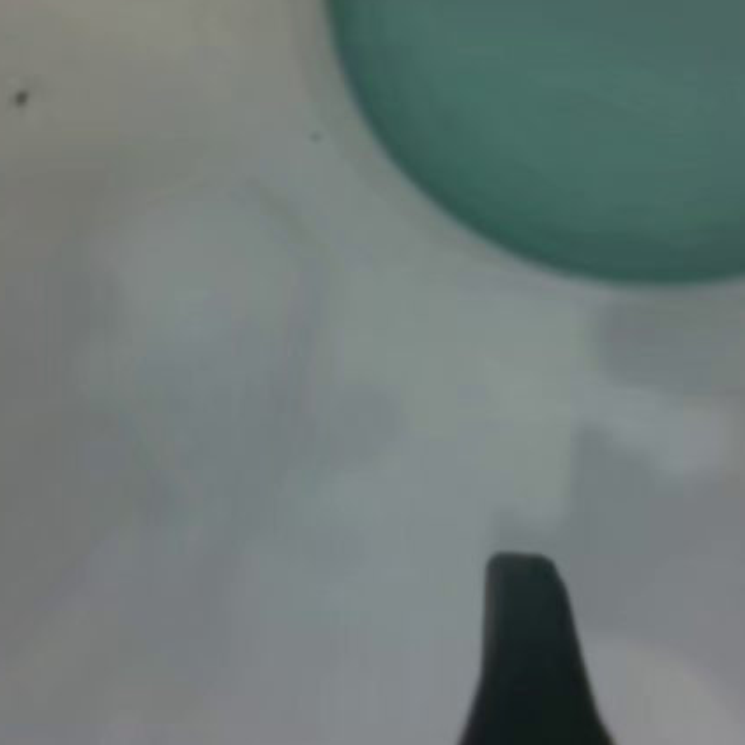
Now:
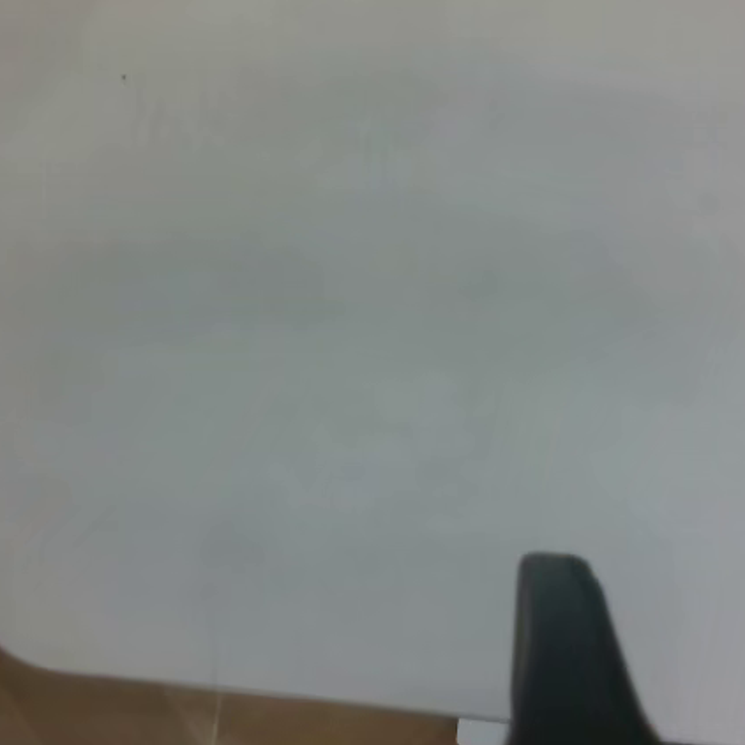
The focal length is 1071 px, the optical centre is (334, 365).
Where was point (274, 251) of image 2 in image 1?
[508, 438]
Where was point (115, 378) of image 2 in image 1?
[280, 602]
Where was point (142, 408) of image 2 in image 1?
[313, 650]
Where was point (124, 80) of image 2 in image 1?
[306, 137]
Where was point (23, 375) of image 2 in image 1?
[165, 580]
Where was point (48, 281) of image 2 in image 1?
[197, 449]
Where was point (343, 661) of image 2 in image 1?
out of view
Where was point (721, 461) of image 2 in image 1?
out of view
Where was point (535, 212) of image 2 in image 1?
out of view
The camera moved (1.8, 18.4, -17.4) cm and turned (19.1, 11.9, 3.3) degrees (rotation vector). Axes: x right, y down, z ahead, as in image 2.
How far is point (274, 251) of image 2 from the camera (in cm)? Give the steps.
Match in image 1: (508, 438)
Lens distortion: small
Corrected for the turn = (508, 438) rotated by (-19.1, -11.9, -3.3) degrees = (302, 813)
Shift in y = 813 - 251 = 562 px
Pixels from centre = 813 - 365 = 448 px
Depth = (focal length · move down - pixels from centre · move ahead) / shift = (1071 · 18.4 - 448 · (-17.4)) / 562 = (19706.4 - (-7795.2)) / 562 = 27501.6 / 562 = 48.9 cm
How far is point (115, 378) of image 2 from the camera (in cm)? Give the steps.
Match in image 1: (280, 602)
Lens distortion: small
Corrected for the turn = (280, 602) rotated by (-19.1, -11.9, -3.3) degrees = (52, 1052)
Shift in y = 1052 - 378 = 674 px
Pixels from centre = 1052 - 365 = 687 px
Depth = (focal length · move down - pixels from centre · move ahead) / shift = (1071 · 18.4 - 687 · (-17.4)) / 674 = (19706.4 - (-11953.8)) / 674 = 31660.2 / 674 = 47.0 cm
